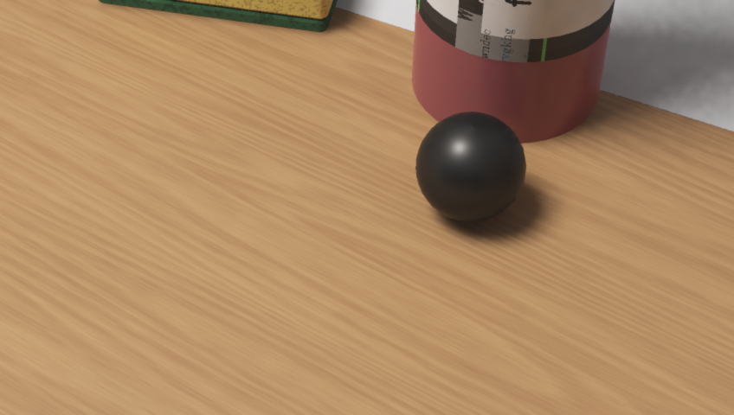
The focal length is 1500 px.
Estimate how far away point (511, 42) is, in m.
0.55
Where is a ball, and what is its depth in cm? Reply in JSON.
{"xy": [471, 167], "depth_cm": 52.1}
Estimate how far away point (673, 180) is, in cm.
56.8
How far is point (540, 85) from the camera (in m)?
0.56
